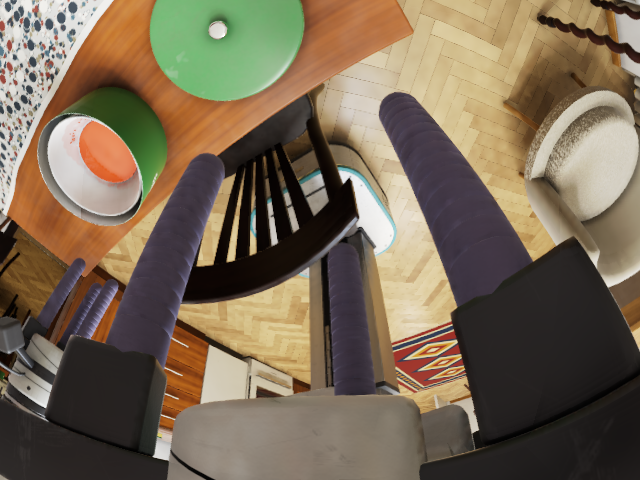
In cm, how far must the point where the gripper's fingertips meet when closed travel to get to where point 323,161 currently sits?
41.9

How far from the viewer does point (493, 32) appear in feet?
2.730

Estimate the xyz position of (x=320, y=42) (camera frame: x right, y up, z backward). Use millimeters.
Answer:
(1, 213, -282)

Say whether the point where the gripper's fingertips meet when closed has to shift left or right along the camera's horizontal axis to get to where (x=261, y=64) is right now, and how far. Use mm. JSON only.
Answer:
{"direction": "left", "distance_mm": 60}

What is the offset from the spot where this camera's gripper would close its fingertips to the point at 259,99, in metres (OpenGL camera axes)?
(-0.069, 0.136, -0.190)

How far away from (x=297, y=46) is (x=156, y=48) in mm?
157

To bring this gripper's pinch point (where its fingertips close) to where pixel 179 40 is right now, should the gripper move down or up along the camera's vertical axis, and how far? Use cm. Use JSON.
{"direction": "up", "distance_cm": 18.3}

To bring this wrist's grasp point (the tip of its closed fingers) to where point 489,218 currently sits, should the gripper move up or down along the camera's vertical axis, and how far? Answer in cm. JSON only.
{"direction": "down", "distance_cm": 2.5}

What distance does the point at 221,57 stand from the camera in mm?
272

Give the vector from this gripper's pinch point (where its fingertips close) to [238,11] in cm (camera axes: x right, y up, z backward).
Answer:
(-7.9, 20.0, -10.0)

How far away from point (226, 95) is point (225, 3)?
106mm

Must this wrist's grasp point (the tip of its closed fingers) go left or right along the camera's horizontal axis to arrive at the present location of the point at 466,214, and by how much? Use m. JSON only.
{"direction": "right", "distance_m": 0.030}

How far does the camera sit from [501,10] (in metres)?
0.763

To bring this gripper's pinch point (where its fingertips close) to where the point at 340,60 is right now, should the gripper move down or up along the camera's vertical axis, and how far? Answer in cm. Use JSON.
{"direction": "up", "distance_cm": 17.0}

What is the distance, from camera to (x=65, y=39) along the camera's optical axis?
22.8 cm

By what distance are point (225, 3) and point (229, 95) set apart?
106mm

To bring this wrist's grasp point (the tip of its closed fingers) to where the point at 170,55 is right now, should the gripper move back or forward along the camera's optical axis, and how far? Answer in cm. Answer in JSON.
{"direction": "forward", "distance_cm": 12.5}

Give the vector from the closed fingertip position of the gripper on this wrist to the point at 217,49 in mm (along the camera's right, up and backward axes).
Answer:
(-105, 171, -127)

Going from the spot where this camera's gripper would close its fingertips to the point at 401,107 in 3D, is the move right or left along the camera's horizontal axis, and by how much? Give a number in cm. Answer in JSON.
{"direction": "right", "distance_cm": 2.9}

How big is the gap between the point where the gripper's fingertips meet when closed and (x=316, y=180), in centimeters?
89.6
